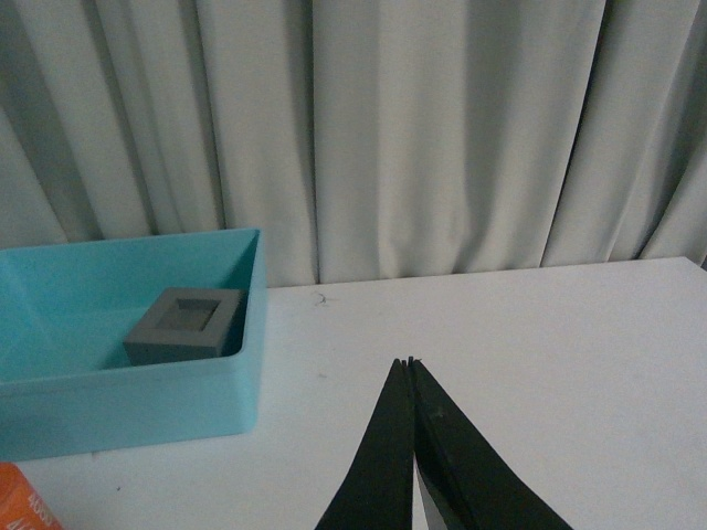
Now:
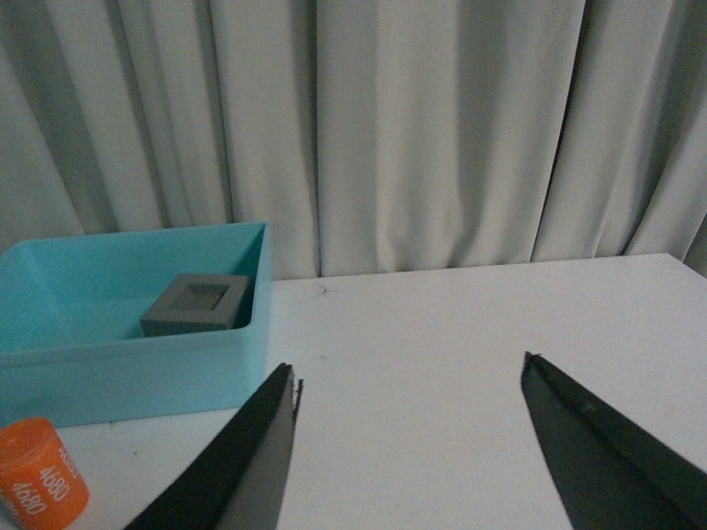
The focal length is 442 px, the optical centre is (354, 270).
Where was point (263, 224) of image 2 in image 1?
[256, 231]
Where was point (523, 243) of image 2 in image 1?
[533, 247]
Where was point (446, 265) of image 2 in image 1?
[452, 271]
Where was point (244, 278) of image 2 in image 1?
[236, 293]
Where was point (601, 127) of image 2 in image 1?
[620, 126]
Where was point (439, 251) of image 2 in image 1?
[444, 255]
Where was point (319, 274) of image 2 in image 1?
[318, 280]
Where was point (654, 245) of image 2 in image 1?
[671, 248]
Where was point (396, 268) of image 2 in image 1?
[398, 274]
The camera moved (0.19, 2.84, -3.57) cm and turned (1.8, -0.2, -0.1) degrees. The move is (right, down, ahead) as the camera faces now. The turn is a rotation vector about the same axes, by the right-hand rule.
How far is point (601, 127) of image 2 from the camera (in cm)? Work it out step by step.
In image 1: (620, 126)
Lens distortion: small
Corrected for the turn = (620, 126) rotated by (-1.8, 0.2, 0.1) degrees = (620, 141)
Parallax in x = 620 - 601 = 19 px
Pixels from centre = 620 - 354 = 266 px
Depth = (focal length · move right - pixels from centre · move ahead) / parallax = (442 · 0.19 - 266 · (-3.57)) / 19 = (83.98 - (-949.62)) / 19 = 1033.6 / 19 = 54.4 cm
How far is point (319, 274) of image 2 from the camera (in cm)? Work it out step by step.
In image 1: (318, 280)
Lens distortion: small
Corrected for the turn = (318, 280) rotated by (-1.8, 0.2, 0.1) degrees = (319, 294)
Parallax in y = 294 - 274 = 20 px
Pixels from centre = 294 - 270 = 24 px
Depth = (focal length · move down - pixels from centre · move ahead) / parallax = (442 · 2.84 - 24 · (-3.57)) / 20 = (1255.28 - (-85.68)) / 20 = 1340.96 / 20 = 67.0 cm
